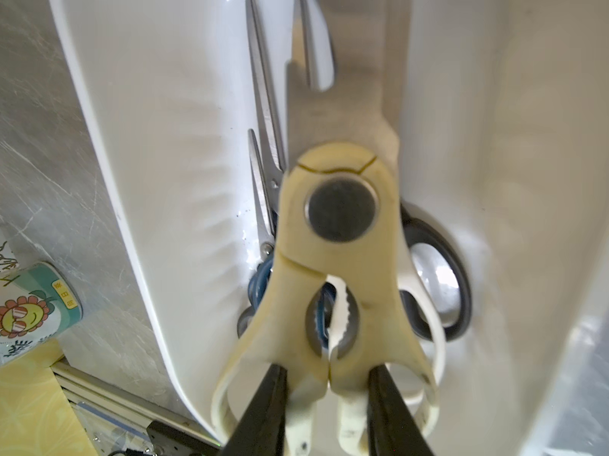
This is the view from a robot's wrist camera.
the spot at (x=426, y=53) depth (from camera): 10.3 centimeters.
the spot at (x=128, y=319) camera distance: 27.9 centimeters.
the spot at (x=227, y=80) z-depth: 14.2 centimeters.
the spot at (x=473, y=106) z-depth: 10.3 centimeters.
the spot at (x=42, y=168) depth from viewpoint: 24.5 centimeters.
spatial distance the spot at (x=227, y=80) to the spot at (x=128, y=319): 25.5 centimeters.
closer to viewer the spot at (x=26, y=83) vs the spot at (x=290, y=270): The spot at (x=290, y=270).
